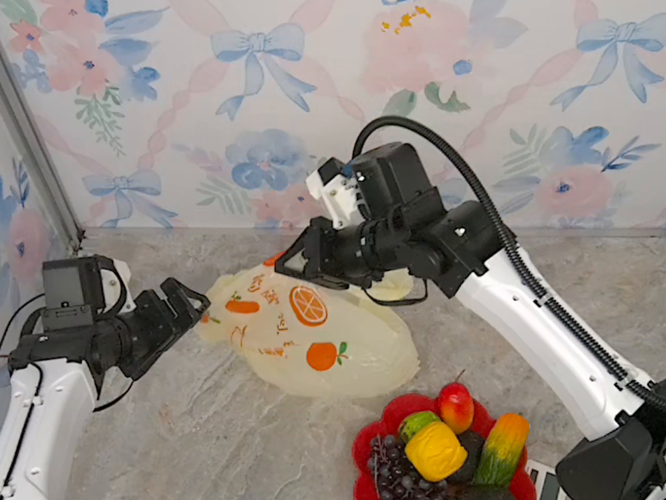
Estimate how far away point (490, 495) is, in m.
0.840
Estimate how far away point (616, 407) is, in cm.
53.2
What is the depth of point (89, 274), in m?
0.683
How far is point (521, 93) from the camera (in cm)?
106.9
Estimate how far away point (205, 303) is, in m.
0.835
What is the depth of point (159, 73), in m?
1.033
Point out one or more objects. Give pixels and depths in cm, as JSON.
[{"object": "red apple", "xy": [457, 403], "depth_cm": 92.3}, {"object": "yellow lemon", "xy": [436, 453], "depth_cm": 83.3}, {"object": "purple grape bunch", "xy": [396, 479], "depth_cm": 88.3}]
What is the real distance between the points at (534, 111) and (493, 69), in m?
0.110
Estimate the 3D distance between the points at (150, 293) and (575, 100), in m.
0.769
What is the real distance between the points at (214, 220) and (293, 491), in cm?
58.2
